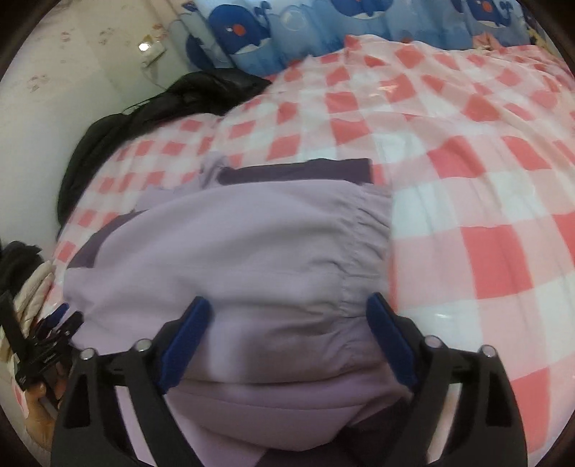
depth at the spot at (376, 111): 28.8 cm
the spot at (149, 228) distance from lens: 14.6 cm
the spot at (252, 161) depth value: 34.9 cm
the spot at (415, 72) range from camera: 27.6 cm
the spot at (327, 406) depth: 10.1 cm
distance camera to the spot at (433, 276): 14.3 cm
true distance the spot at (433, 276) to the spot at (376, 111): 27.3 cm
